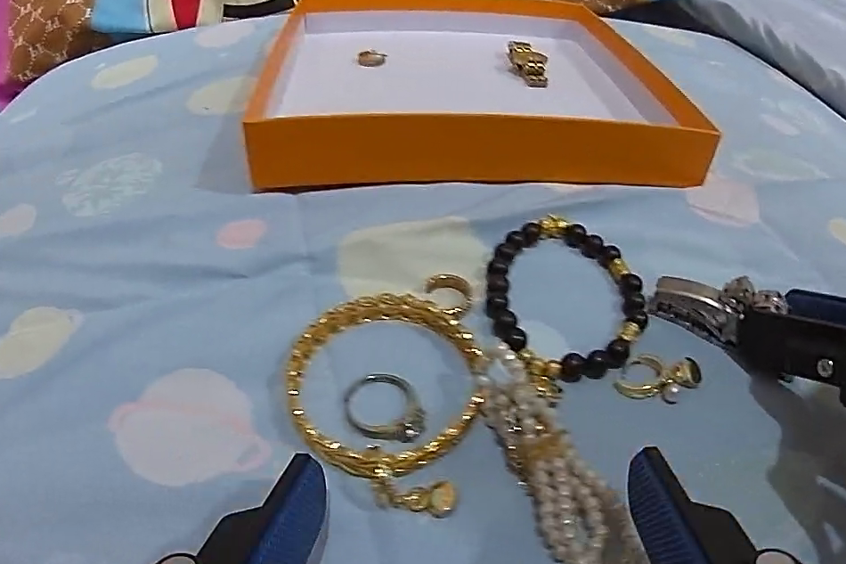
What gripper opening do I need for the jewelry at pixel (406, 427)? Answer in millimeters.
I'd estimate 23 millimeters.
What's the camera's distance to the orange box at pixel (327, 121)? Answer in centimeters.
Estimated at 19.2 centimeters.
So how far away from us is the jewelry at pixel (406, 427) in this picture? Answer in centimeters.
About 14.6 centimeters from the camera.
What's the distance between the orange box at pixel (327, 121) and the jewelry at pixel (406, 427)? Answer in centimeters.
11.9 centimeters
